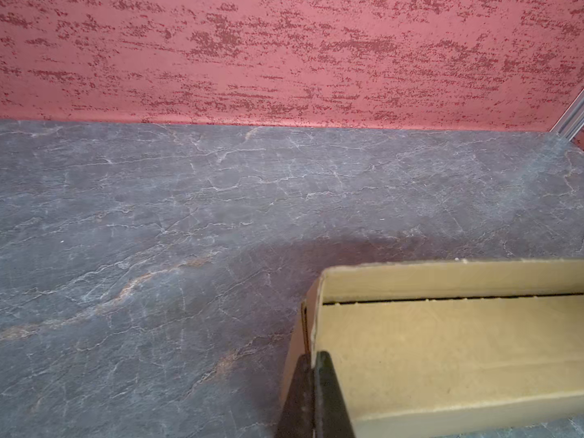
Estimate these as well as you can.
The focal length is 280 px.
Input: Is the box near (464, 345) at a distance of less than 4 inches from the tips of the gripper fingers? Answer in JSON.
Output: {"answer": true}
